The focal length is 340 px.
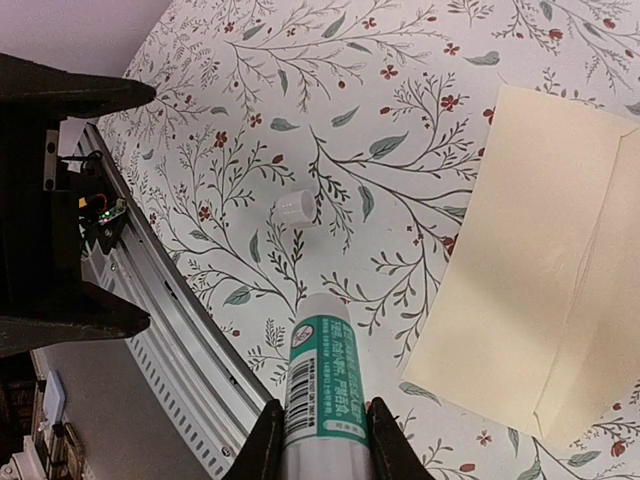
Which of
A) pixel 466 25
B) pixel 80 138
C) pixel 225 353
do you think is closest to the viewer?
pixel 466 25

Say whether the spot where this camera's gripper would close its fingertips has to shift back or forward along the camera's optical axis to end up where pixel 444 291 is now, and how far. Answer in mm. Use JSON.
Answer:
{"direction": "forward", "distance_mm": 115}

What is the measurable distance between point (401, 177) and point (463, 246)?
6.6 cm

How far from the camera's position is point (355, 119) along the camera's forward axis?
25.8 cm

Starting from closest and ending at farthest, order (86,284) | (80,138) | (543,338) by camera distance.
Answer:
(86,284)
(543,338)
(80,138)

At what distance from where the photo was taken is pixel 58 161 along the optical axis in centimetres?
14.4

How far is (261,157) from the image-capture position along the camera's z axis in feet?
0.979

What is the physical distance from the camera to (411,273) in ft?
0.733

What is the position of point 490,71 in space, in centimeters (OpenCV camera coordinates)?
(12.5, -12.3, 21.0)

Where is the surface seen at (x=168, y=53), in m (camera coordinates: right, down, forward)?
(-0.226, -0.273, 0.419)

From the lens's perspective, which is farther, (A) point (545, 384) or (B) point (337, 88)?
(B) point (337, 88)

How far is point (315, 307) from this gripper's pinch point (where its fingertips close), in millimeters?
38

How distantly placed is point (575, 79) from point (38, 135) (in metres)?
0.335

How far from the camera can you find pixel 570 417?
0.156 m

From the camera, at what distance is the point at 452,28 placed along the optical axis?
0.744 ft

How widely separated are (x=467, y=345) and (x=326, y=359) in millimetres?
142

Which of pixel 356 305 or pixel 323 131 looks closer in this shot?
pixel 356 305

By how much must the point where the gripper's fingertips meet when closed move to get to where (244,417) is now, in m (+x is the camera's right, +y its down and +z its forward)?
(-0.070, 0.108, 0.178)

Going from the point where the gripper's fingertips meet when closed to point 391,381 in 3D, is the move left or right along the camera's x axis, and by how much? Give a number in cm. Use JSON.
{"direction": "right", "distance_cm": 4.7}

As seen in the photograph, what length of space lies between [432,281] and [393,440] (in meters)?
0.160

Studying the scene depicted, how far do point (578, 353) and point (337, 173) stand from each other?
0.214 meters

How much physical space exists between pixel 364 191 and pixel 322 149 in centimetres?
5.3

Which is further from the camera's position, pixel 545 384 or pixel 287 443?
pixel 545 384

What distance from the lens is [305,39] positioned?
0.296m

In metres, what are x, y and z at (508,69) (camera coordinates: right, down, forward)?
(0.137, -0.124, 0.204)

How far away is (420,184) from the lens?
0.228 m

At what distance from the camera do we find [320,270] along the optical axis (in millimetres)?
256
